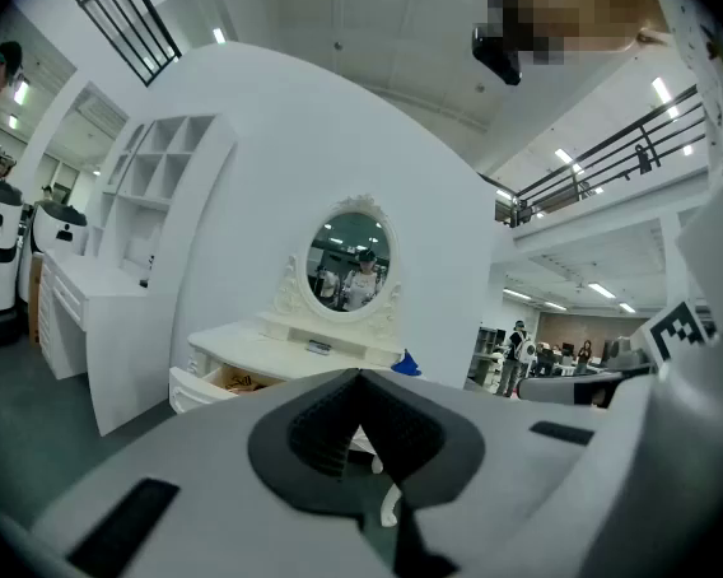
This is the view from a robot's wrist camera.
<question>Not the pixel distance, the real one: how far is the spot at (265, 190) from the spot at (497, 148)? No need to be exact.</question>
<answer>around 598 centimeters</answer>
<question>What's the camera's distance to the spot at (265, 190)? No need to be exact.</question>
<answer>around 102 centimeters</answer>
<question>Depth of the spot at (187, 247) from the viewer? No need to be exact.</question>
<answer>around 93 centimeters</answer>
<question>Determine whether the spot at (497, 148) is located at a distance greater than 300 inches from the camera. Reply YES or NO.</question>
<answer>NO</answer>
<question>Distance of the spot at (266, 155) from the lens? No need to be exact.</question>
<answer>around 102 centimeters</answer>
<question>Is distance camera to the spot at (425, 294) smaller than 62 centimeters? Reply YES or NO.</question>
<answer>NO</answer>
